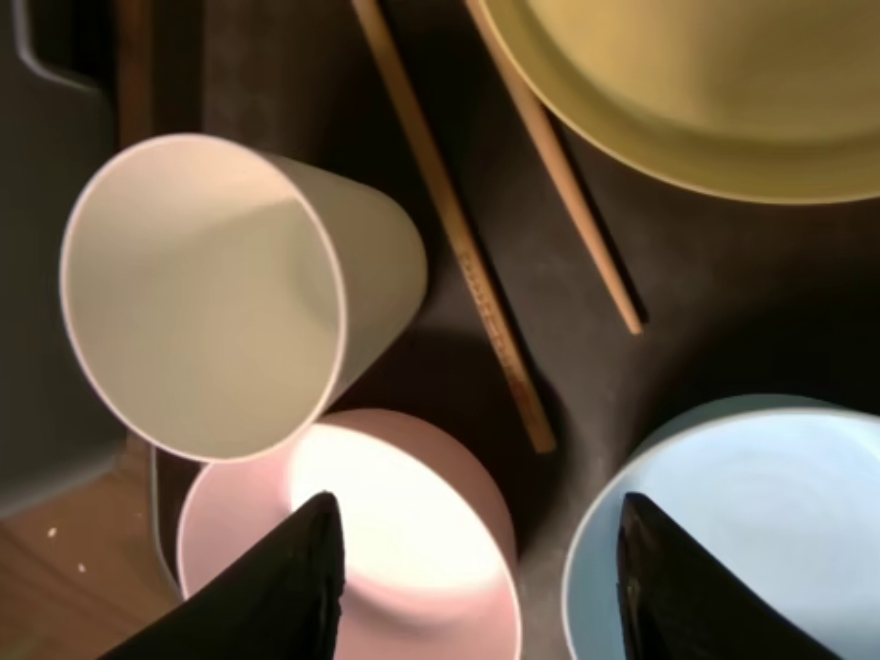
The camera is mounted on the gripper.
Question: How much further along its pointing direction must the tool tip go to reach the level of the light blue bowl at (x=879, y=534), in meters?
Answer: 0.068

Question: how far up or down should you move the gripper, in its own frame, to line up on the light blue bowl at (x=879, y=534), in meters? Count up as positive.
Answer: -0.062

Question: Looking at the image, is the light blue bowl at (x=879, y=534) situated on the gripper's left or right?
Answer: right

